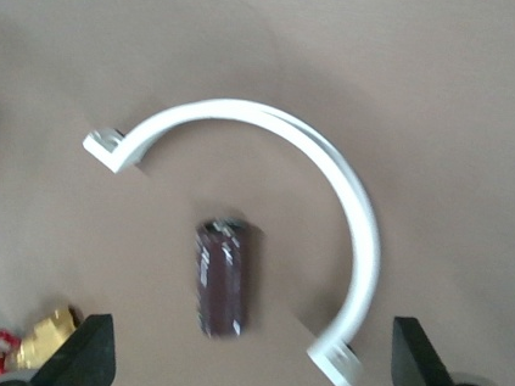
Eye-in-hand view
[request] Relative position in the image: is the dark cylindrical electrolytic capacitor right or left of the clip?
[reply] left
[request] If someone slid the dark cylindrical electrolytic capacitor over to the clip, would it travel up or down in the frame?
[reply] up
